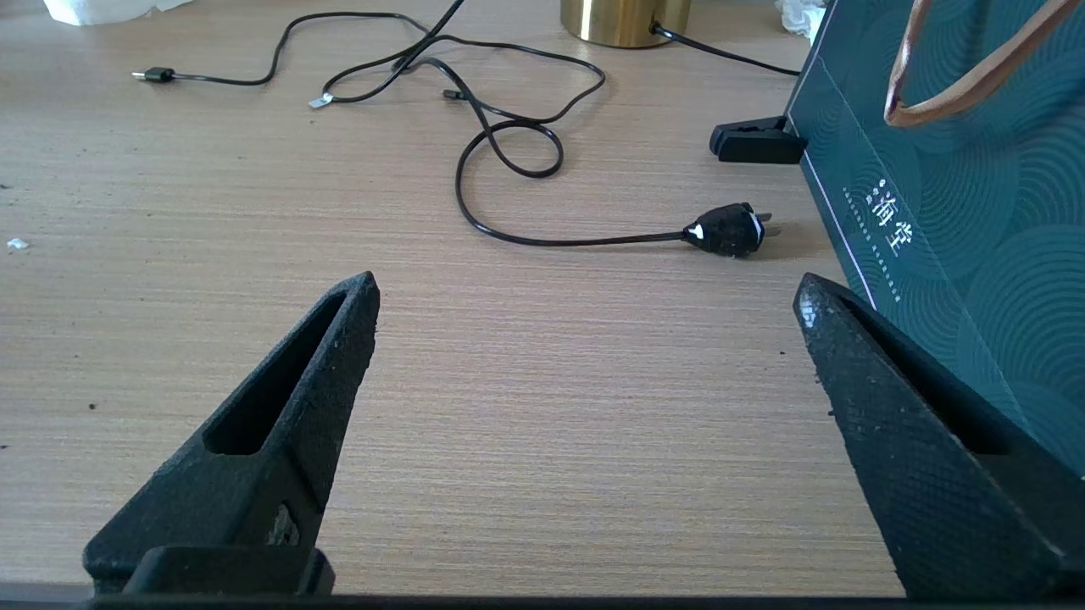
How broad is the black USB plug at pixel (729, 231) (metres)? Looks like 0.034 m.
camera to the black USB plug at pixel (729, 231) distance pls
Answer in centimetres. Depth: 34.0 cm.
